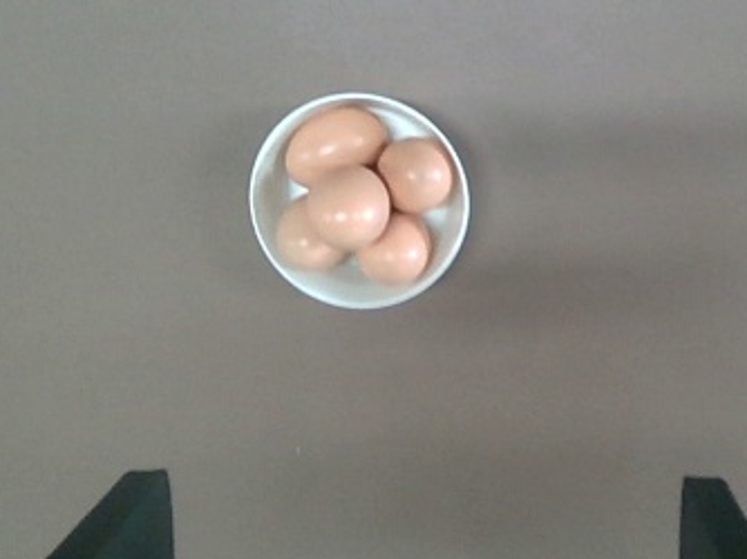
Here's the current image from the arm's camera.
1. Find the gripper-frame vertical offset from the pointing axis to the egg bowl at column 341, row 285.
3.5 cm down.
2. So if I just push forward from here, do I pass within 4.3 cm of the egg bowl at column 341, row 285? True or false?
False.
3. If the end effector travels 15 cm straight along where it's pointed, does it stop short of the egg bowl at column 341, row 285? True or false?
True.
